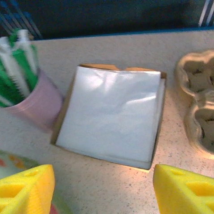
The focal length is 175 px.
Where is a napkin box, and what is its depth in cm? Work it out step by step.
Position in the image: (111, 116)
Opposite edges: (65, 97), (160, 123)
Apparent size = √((160 − 65)² + (123 − 97)²) = 98 px
True size ≈ 22.2 cm
Depth = focal length × true size ÷ apparent size = 175 × 22.2 ÷ 98 = 39.6 cm
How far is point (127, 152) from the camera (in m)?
0.351
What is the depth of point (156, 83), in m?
0.377
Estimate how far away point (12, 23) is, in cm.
57.2
